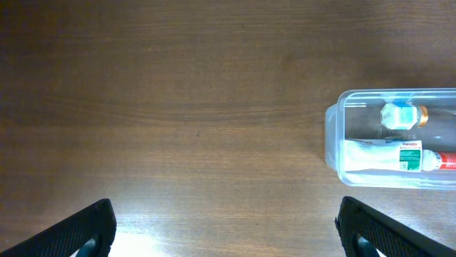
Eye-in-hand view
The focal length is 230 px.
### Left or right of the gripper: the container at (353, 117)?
For the container at (353, 117), it's right.

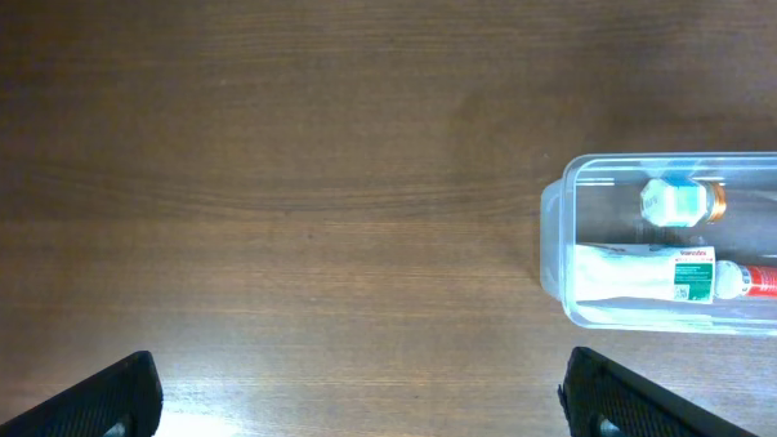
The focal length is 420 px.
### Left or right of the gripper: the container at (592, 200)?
For the container at (592, 200), it's right.

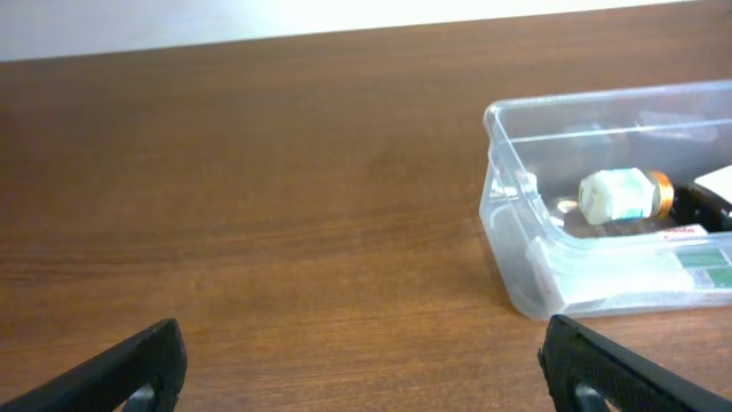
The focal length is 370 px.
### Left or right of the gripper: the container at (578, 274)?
For the container at (578, 274), it's right.

